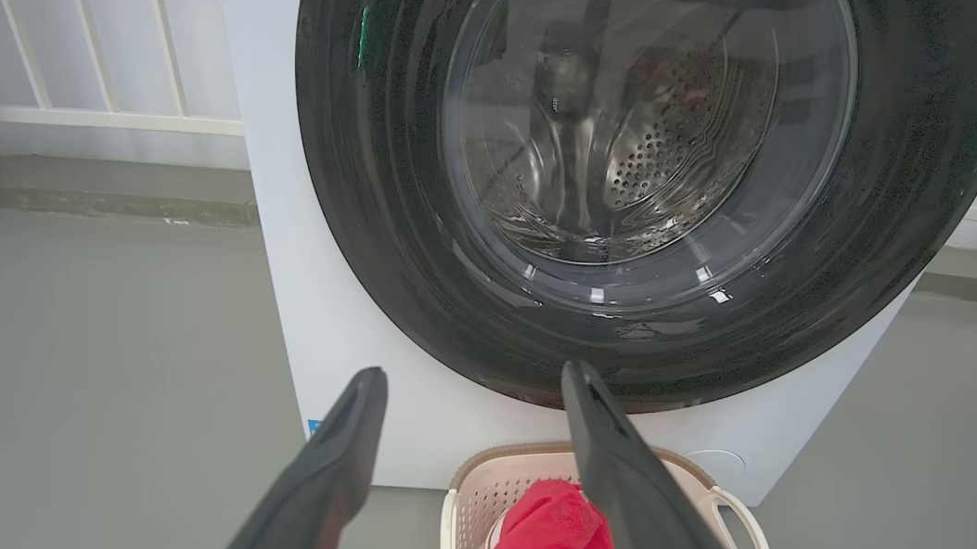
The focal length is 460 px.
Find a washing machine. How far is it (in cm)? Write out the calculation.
Location: (631, 172)
Edges: (265, 239), (944, 239)
Span in pixels = 944 - 265 = 679 px
Real span: about 50.7 cm
Depth = focal length * real span / span in pixels = 460 * 50.7 / 679 = 34.3 cm
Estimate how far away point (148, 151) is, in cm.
102.7
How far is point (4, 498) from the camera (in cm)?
46.3
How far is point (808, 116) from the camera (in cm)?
31.6
